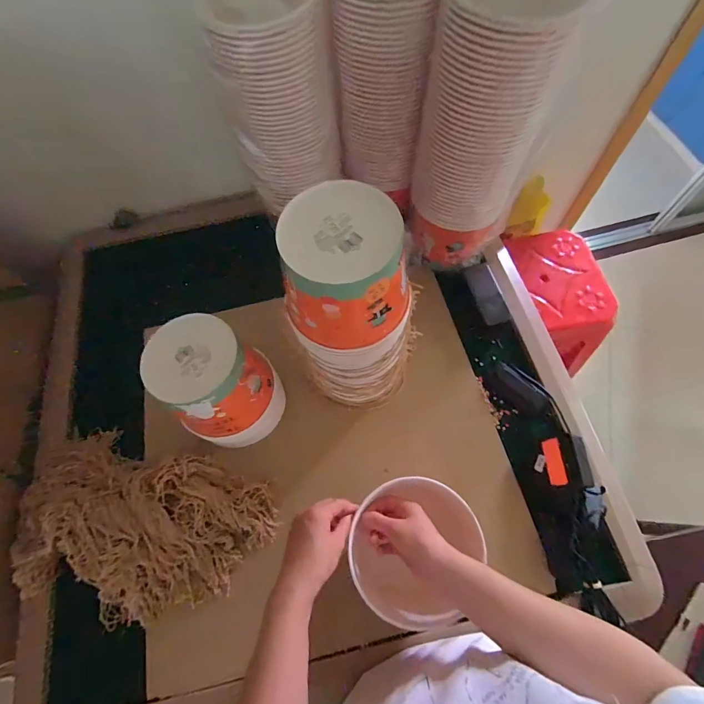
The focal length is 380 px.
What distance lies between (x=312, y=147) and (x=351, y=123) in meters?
0.104

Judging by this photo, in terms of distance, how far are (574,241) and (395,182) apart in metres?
0.585

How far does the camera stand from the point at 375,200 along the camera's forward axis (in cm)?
39.9

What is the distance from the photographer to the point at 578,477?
0.555 meters

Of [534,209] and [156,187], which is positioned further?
[534,209]

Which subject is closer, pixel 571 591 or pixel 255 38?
pixel 255 38

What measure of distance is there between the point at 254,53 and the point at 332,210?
0.254 meters

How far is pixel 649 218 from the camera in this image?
166.9 cm

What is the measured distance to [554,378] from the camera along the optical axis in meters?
0.656

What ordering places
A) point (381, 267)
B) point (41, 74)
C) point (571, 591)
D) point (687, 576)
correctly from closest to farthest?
point (381, 267), point (571, 591), point (41, 74), point (687, 576)

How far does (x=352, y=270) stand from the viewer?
37.0 cm

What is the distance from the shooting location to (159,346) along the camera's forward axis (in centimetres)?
49.2

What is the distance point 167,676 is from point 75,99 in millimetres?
951

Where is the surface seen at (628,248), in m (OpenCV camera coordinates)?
(1.329, -0.498, 1.826)

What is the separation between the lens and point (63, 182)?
2.350 feet

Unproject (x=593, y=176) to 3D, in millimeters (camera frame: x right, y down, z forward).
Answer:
(750, -546, 1180)

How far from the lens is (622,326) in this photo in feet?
5.196

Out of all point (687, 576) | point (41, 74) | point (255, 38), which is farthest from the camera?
point (687, 576)

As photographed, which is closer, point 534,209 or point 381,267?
point 381,267

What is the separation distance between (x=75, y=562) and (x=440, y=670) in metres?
0.516

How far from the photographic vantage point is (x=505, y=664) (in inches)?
14.16

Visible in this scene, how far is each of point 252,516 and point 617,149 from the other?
1343 mm

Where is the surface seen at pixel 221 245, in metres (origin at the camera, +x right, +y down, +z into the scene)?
(-0.295, -0.240, 0.856)
